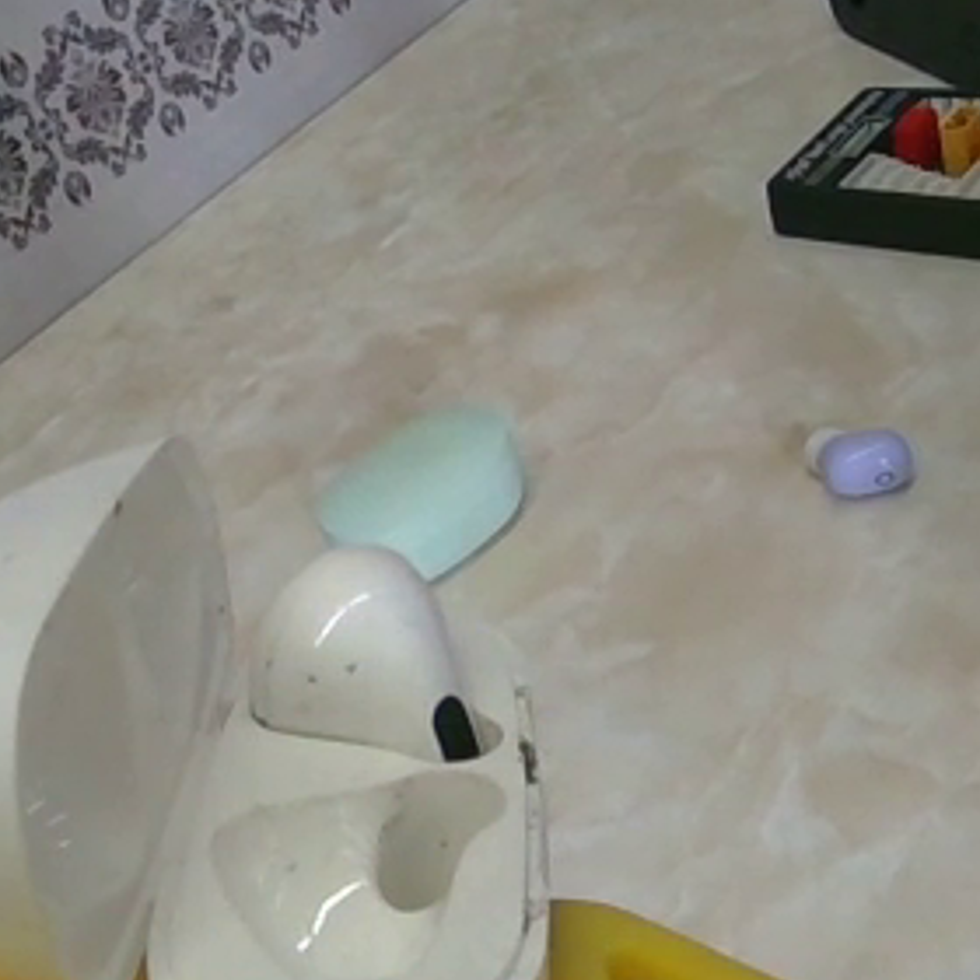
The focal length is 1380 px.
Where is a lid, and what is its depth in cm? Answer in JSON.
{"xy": [33, 684], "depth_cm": 6.7}
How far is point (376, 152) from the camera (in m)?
0.619
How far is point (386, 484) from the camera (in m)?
0.375
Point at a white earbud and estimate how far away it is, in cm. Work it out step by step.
Position in the image: (351, 649)
Opposite edges: (259, 626), (455, 663)
Span in the image = sqrt((455 - 259)^2 + (663 - 626)^2) = 199 px
Actual span ≈ 1.3 cm
Distance = focal length * actual span / span in the image = 1380 * 1.3 / 199 = 9.0 cm
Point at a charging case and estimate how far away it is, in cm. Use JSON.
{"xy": [78, 817], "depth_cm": 6.8}
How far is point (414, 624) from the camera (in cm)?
8.8
